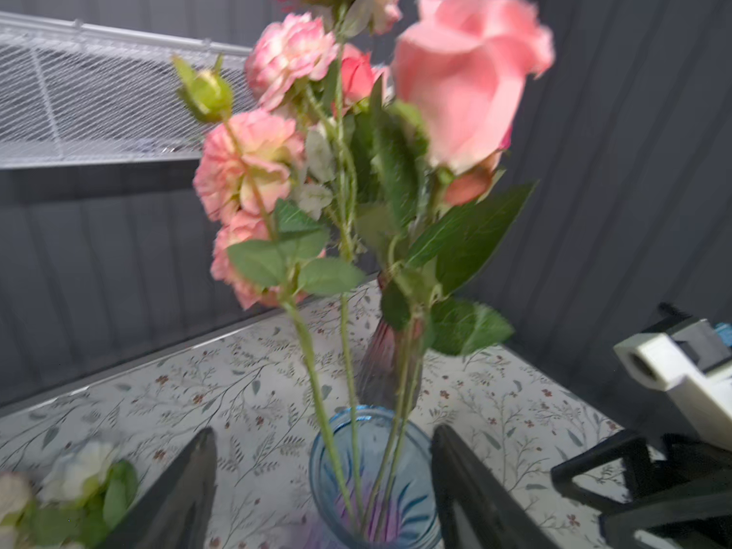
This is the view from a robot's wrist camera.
Query: The blue vase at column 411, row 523 stays put; if you carried the pink rose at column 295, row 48 there, would you move it right or left across the image?
Result: right
Query: To place the blue vase at the pink bloom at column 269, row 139, which direction across the image would it travel, left or right?
Result: left
Query: To bring the pink rose over to the blue vase, does the robot need to move it down or up in the image?
Result: down
Query: Toward the pink bloom in the image: is the blue vase moved up or down?
Result: up
Query: If the gripper travels 7 cm the way it's pointing, do its fingertips stop short of the point level with the pink rose? Return a boolean.
Result: true
